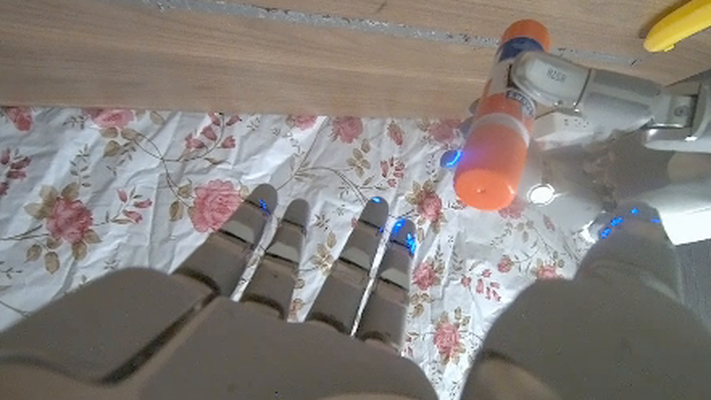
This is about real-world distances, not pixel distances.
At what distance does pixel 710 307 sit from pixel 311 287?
190.4 centimetres

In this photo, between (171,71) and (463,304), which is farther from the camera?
(463,304)

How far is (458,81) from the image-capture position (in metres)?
0.595

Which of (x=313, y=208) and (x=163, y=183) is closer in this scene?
(x=163, y=183)

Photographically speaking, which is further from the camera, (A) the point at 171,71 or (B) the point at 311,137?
(B) the point at 311,137

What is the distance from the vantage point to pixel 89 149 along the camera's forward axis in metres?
0.532

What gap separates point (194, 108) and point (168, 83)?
3.27 inches

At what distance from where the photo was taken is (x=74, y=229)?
20.05 inches

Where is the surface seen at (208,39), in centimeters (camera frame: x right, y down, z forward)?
(-15.8, -15.7, 41.1)

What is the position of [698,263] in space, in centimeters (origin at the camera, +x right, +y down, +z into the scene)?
(152.0, 26.4, 154.8)

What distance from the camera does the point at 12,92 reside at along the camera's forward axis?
18.35 inches

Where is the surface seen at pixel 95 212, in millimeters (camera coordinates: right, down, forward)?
(-367, 18, 520)

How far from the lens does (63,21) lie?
14.09 inches

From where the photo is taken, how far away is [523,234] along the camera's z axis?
748 millimetres

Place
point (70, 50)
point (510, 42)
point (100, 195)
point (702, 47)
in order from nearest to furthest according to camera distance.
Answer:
point (510, 42)
point (70, 50)
point (100, 195)
point (702, 47)

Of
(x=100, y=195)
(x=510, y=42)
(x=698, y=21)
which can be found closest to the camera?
(x=510, y=42)

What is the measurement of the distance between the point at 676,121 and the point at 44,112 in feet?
2.205

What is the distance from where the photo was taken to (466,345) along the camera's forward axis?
66.5cm

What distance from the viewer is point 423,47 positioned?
483 millimetres

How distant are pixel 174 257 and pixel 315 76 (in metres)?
0.323

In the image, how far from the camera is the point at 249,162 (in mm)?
610

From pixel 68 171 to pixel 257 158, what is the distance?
257 millimetres

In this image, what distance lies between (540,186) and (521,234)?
1.984 ft
